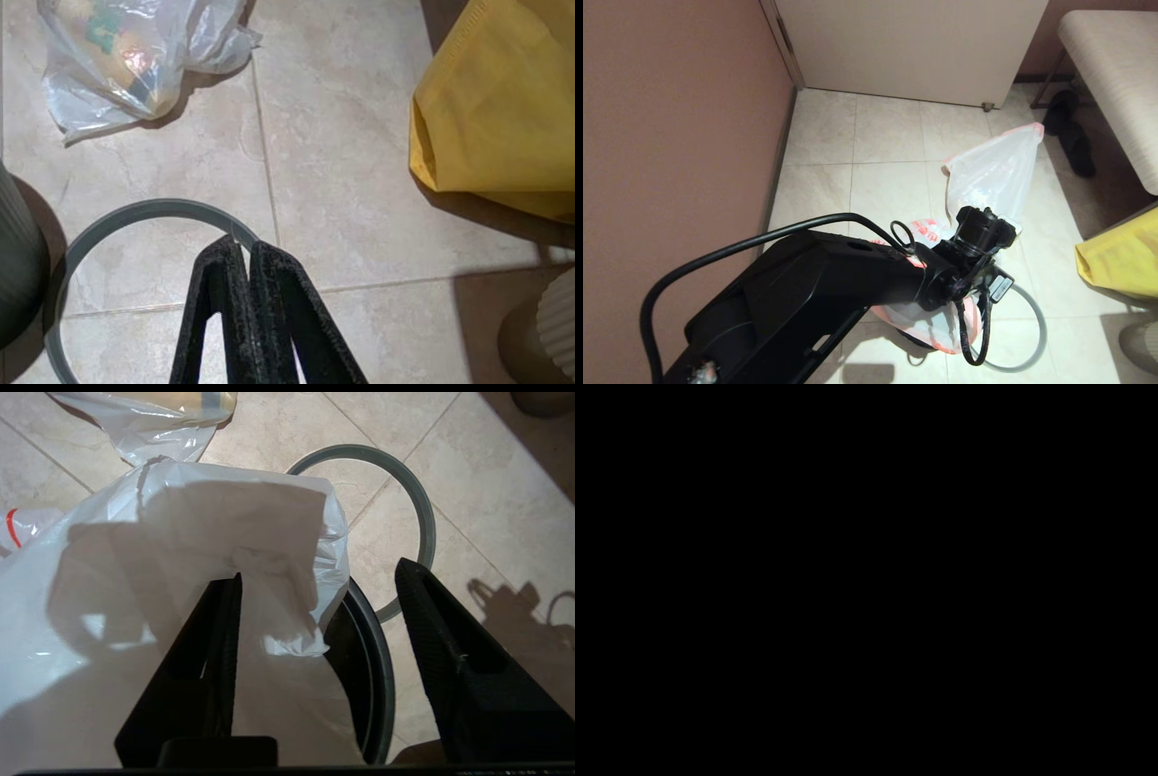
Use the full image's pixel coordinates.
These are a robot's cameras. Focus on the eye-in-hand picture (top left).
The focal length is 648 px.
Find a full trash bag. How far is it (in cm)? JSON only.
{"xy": [139, 25], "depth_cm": 69.5}
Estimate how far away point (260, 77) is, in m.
0.747
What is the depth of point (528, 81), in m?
0.537
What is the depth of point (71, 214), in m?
0.713
